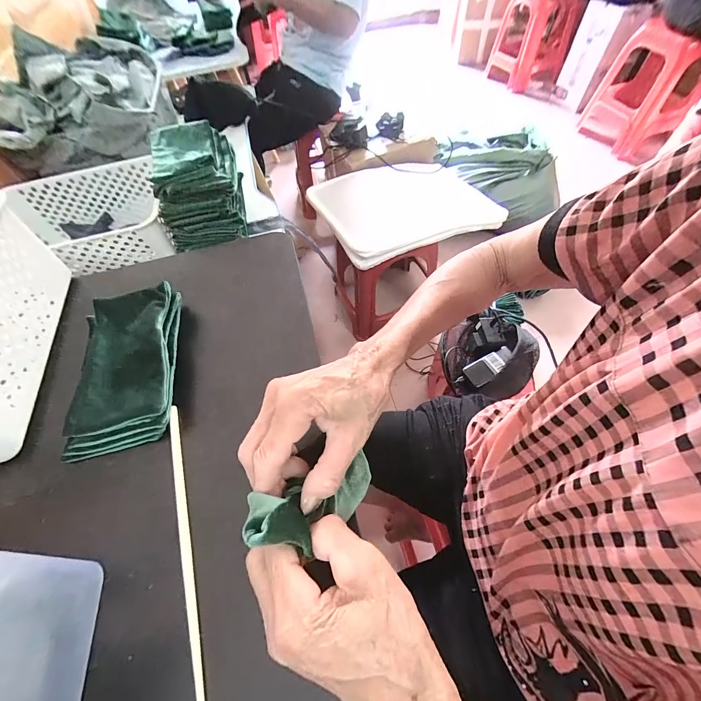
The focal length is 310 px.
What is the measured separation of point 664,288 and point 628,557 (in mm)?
170

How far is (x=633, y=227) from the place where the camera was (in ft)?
0.712

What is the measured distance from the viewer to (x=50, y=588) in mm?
222

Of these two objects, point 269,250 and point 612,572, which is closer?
point 612,572

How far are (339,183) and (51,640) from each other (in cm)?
114.6

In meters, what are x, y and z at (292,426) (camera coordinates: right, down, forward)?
(-0.036, 0.048, 0.193)

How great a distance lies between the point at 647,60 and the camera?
5.284ft

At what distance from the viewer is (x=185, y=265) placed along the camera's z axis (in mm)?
418

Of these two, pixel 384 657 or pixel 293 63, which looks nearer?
pixel 384 657

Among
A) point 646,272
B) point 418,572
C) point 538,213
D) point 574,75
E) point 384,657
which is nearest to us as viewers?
point 384,657

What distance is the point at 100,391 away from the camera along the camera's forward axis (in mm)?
316

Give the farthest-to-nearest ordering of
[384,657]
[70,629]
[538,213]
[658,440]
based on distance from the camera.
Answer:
1. [538,213]
2. [70,629]
3. [658,440]
4. [384,657]

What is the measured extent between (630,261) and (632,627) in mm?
240

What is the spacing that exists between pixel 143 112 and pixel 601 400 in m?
0.858

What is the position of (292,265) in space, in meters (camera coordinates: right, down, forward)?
(-0.082, -0.120, 0.431)

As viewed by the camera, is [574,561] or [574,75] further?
[574,75]

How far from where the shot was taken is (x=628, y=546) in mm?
185

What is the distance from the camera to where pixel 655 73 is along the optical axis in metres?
1.636

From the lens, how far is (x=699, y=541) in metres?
0.153

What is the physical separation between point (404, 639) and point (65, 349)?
452 mm

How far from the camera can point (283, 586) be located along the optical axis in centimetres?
16.3

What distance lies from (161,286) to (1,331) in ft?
0.503

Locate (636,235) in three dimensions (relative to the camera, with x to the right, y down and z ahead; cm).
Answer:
(19.9, -8.0, 21.4)
